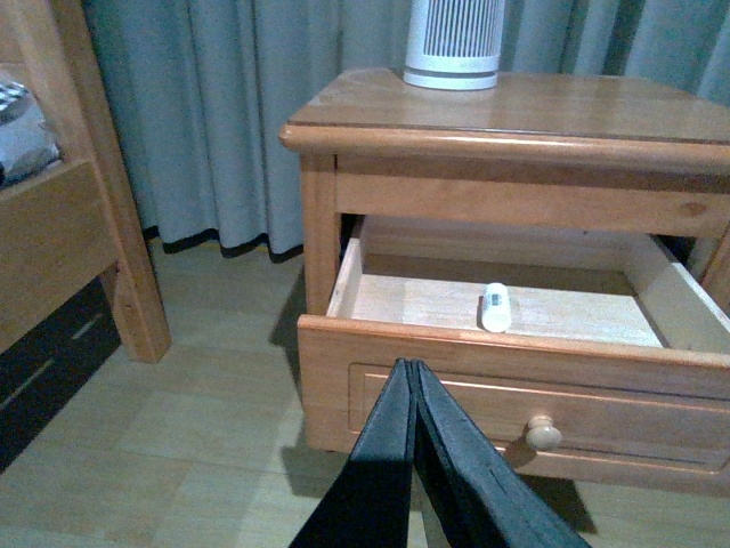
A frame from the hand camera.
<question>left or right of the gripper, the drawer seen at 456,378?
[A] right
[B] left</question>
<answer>A</answer>
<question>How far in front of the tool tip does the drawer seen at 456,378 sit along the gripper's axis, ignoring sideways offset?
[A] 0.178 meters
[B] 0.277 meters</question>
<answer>A</answer>
